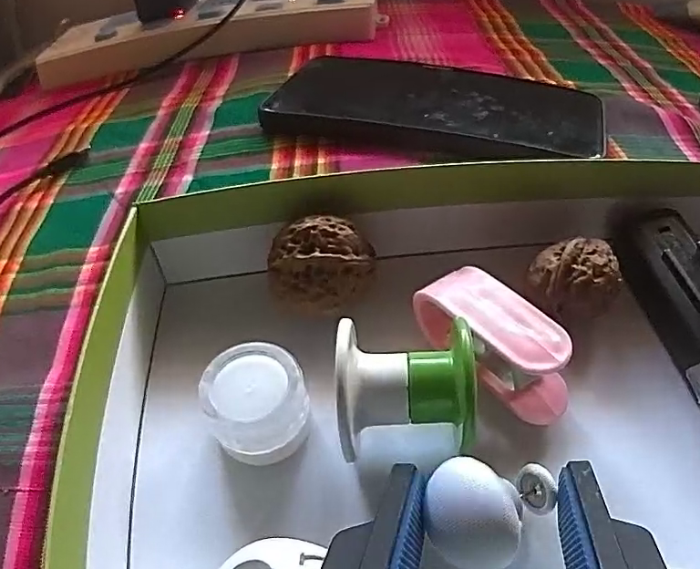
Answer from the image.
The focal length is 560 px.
[INFO] pixel x=635, y=535 depth value: 80 mm
[INFO] foreground pick, pixel x=599, y=499 vs pixel x=339, y=205: pixel x=599, y=499
[INFO] pixel x=357, y=545 distance to camera: 90 mm
[INFO] straight-line distance pixel x=357, y=545 to pixel x=339, y=205: 107 mm
[INFO] farther from lens, pixel x=310, y=291 or pixel x=18, y=300: pixel x=18, y=300
[INFO] pixel x=277, y=480 depth value: 135 mm
